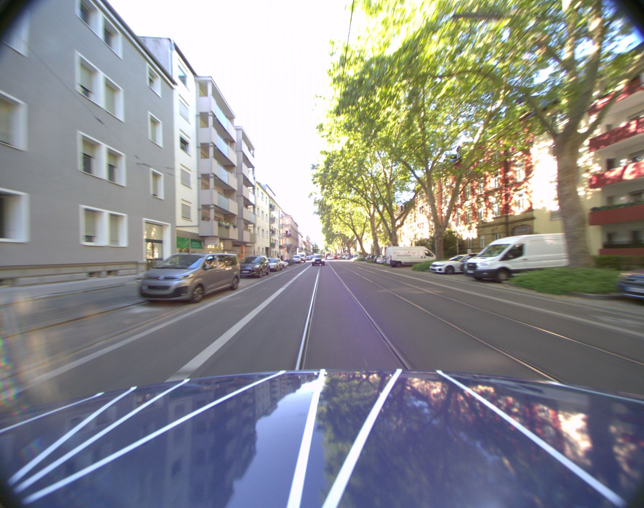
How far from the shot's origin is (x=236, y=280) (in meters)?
11.7

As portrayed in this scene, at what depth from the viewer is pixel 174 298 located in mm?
7529

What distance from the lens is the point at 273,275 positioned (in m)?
20.8

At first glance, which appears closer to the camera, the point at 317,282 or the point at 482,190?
the point at 317,282

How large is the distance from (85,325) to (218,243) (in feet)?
51.7

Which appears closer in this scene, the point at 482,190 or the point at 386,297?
the point at 386,297

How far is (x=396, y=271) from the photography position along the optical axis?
2100 cm

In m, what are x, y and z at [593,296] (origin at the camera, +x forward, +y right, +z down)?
(7.57, 9.05, 1.35)

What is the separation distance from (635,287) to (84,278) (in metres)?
20.3

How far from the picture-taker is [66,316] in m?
6.72

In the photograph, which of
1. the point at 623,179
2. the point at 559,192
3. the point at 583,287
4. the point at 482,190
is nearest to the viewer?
the point at 583,287

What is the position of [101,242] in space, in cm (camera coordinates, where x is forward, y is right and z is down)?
(1119, -1096, -68)

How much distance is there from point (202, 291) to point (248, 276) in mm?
7743

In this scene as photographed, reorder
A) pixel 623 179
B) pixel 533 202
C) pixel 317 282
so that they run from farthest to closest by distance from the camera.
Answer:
1. pixel 533 202
2. pixel 623 179
3. pixel 317 282

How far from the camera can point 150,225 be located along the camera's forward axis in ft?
52.4

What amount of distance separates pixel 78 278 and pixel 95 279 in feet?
3.16

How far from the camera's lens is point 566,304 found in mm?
7472

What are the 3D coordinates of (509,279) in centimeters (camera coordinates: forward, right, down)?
(1127, 930, 112)

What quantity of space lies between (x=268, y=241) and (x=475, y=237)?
115 ft

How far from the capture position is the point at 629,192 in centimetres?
1631

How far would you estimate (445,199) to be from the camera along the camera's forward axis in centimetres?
3859

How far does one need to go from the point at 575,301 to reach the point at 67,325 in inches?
596
